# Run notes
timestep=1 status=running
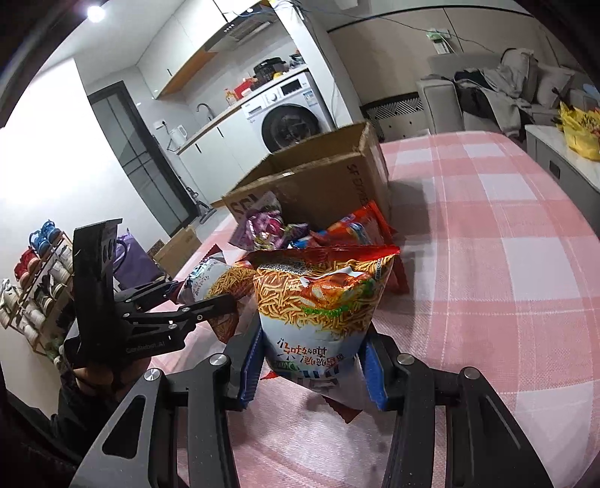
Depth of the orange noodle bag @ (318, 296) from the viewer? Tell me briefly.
3 in.
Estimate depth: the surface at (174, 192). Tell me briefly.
Roughly 102 in.
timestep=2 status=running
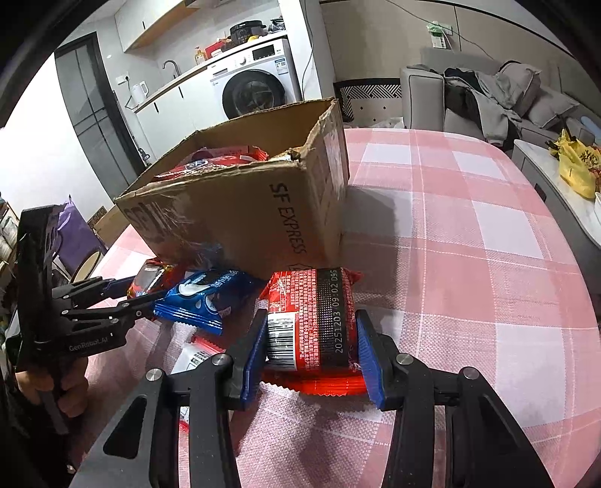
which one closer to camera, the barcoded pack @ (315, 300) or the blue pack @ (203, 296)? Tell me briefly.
Going with the barcoded pack.
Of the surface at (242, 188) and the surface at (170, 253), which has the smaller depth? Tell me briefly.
The surface at (242, 188), by the look of it.
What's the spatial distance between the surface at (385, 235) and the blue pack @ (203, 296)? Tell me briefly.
Best guess: 7 in.
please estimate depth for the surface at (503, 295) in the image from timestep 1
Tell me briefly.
It's roughly 6 in from the lens.
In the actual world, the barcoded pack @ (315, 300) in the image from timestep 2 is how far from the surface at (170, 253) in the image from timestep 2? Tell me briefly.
The distance is about 7 in.
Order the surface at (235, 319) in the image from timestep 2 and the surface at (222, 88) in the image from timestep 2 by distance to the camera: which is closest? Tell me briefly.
That's the surface at (235, 319) in the image from timestep 2.
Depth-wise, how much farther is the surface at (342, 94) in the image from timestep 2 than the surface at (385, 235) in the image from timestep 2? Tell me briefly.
59 in more distance.
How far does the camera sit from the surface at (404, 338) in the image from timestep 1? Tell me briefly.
7 in or so.
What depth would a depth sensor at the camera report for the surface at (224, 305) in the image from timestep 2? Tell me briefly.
Maybe 7 in.
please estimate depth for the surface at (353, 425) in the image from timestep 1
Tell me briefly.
5 in or so.
